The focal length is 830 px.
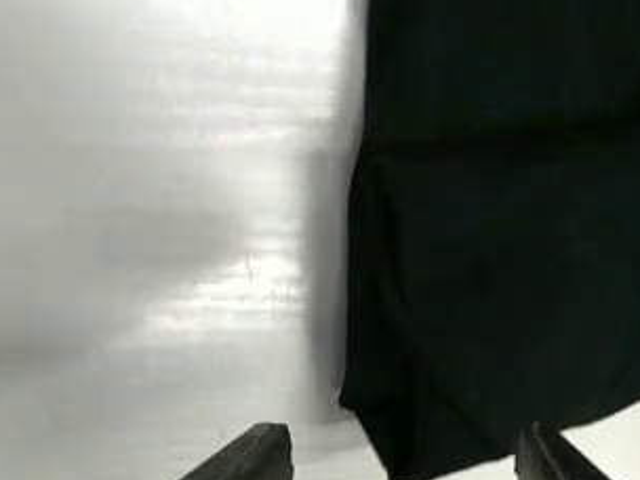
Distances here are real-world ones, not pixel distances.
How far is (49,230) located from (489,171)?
9.6 centimetres

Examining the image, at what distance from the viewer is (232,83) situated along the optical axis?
175 mm

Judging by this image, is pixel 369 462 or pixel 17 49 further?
pixel 369 462

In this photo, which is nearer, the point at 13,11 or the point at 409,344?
the point at 13,11

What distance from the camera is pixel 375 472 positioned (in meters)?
0.218

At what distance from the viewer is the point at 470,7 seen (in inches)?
7.38

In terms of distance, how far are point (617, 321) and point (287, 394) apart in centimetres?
9.1

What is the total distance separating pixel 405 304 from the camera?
7.31 inches

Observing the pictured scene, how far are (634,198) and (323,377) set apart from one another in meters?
0.094

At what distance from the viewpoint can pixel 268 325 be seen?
19.2cm

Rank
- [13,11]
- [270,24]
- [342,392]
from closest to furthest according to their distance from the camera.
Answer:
1. [13,11]
2. [270,24]
3. [342,392]

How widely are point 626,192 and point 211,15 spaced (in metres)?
0.112

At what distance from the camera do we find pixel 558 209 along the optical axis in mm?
202

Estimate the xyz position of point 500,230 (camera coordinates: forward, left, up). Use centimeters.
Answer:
(19.6, -4.3, 0.2)

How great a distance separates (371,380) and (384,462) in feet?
0.071

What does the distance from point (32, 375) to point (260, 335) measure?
48 mm

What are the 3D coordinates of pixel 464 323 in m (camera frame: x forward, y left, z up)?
(0.194, -0.034, -0.020)

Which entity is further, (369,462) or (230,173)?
(369,462)

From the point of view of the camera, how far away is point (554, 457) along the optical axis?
11.5cm

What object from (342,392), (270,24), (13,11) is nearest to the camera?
(13,11)

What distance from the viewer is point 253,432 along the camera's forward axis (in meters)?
0.138

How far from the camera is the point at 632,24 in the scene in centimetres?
20.8

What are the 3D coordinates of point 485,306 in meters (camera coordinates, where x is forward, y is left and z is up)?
(0.197, -0.040, -0.016)
